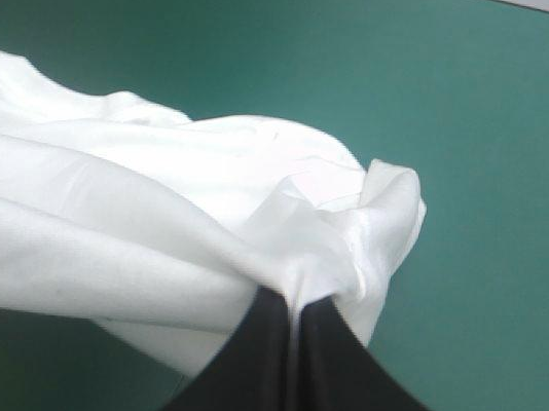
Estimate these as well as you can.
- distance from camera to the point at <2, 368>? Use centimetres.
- approximately 32.6 centimetres
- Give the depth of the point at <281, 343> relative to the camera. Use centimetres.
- approximately 9.2 centimetres
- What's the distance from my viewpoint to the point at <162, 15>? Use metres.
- approximately 0.405 metres
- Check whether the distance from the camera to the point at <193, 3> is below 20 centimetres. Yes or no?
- no
